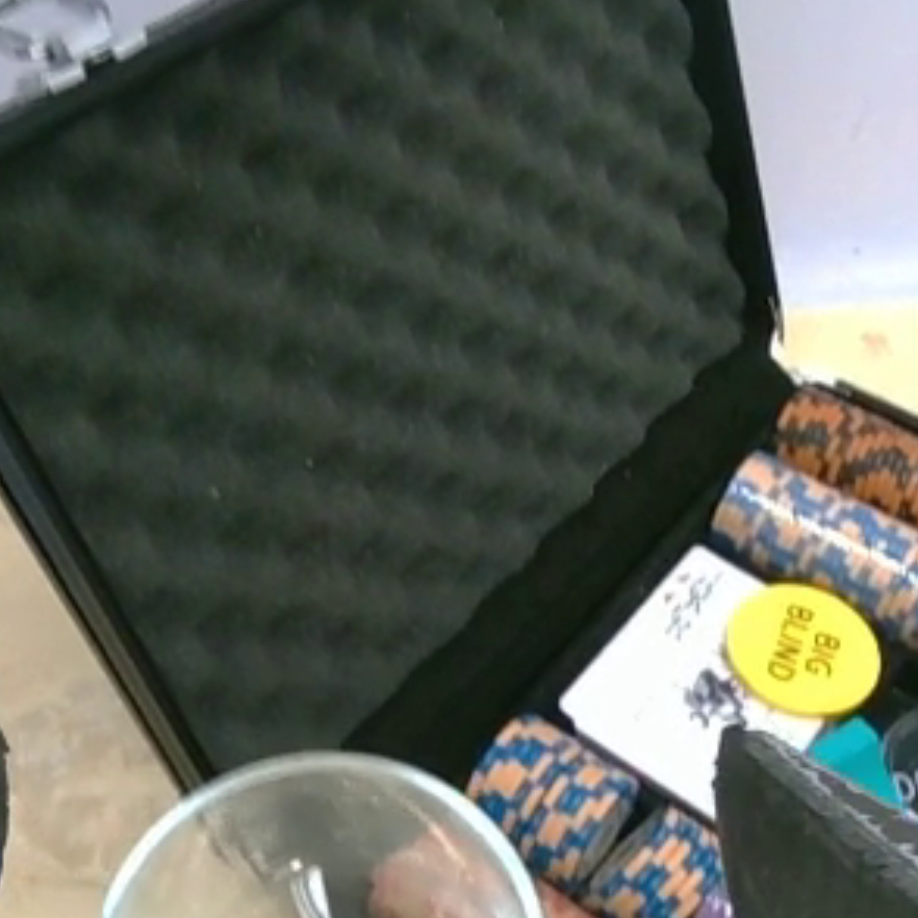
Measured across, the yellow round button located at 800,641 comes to 5 cm.
